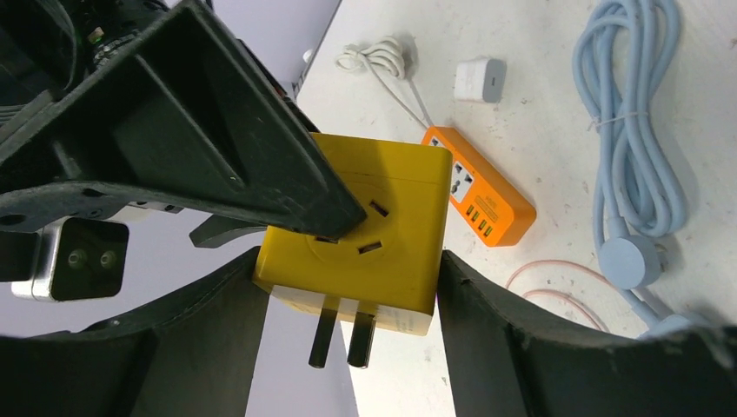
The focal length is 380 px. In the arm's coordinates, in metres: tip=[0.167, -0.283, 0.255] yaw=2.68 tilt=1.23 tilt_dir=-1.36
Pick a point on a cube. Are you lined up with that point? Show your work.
Cube: pixel (369, 230)
Going straight down, the gripper lands at: (636, 230)
Offset right in the image ≈ 0.027 m (measured in the arm's xy plane; from this camera angle, the point appears left of the landing spot)
Offset up in the image ≈ 0.012 m
Image right, in the arm's axes = (cos(yaw), sin(yaw)) = (cos(2.68), sin(2.68)) = (-0.895, 0.445)
Image up, in the arm's axes = (-sin(yaw), cos(yaw)) = (-0.445, -0.895)
Move = offset right * image right + offset up * image up = 0.027 * (-0.895, 0.445) + 0.012 * (-0.445, -0.895) = (-0.030, 0.001) m
New position = tip + move = (0.167, -0.283) + (-0.030, 0.001) = (0.137, -0.282) m
Length of the move = sqrt((-0.030)^2 + 0.001^2) = 0.030 m
Lined up (within 0.02 m)? 0.030 >= 0.02, so no
